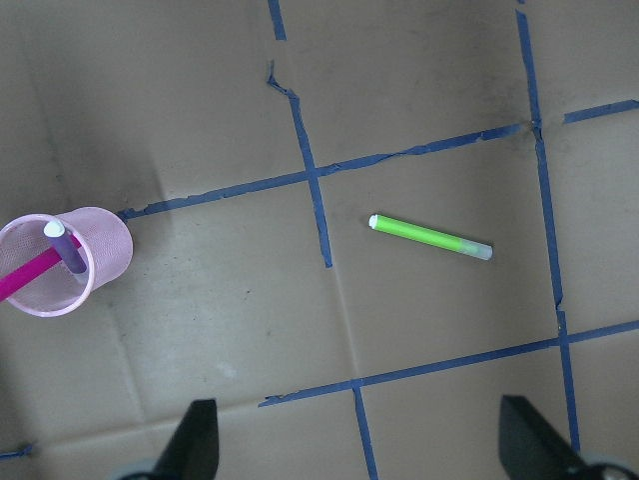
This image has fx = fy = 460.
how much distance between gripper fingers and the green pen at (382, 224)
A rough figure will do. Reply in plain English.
It measures 33cm.
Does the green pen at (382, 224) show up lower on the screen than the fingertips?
No.
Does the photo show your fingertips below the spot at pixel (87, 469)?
No.
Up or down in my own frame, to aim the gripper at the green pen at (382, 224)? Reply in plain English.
Go up.
